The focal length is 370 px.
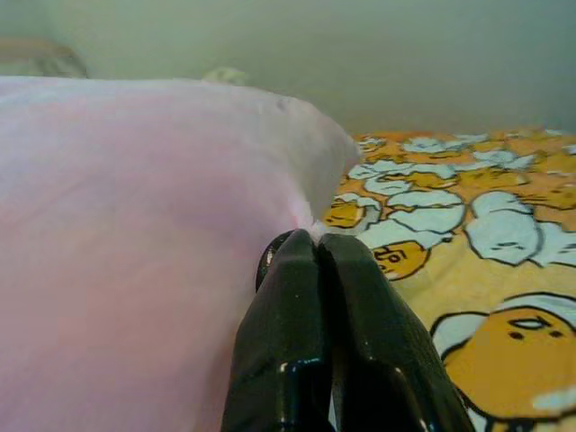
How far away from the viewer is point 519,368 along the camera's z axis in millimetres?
318

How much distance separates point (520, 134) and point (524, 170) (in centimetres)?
41.5

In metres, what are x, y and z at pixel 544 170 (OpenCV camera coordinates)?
(0.569, -0.097, 0.816)

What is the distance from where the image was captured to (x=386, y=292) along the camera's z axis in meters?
0.067

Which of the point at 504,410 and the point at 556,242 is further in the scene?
the point at 556,242

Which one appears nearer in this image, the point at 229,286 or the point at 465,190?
the point at 229,286

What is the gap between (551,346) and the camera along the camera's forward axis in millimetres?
336

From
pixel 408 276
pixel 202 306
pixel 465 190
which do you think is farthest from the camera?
pixel 465 190

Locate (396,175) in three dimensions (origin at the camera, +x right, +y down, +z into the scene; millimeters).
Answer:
(260, -94, 882)

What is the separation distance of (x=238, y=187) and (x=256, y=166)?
15mm

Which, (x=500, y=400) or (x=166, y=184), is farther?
(x=500, y=400)

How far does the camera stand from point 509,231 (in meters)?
0.547

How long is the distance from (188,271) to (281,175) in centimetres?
5.1

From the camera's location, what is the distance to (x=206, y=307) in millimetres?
89

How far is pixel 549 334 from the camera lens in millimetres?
349

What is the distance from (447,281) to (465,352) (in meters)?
0.125

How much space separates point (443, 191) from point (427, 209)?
4.52 inches

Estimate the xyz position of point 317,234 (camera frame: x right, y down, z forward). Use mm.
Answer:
(8, 5, 95)

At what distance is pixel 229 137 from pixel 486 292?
38.9 centimetres

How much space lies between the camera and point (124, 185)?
119mm

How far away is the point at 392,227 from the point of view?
2.035 feet

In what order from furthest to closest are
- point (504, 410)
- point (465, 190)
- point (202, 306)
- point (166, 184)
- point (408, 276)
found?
1. point (465, 190)
2. point (408, 276)
3. point (504, 410)
4. point (166, 184)
5. point (202, 306)

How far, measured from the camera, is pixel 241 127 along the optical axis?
0.163 meters
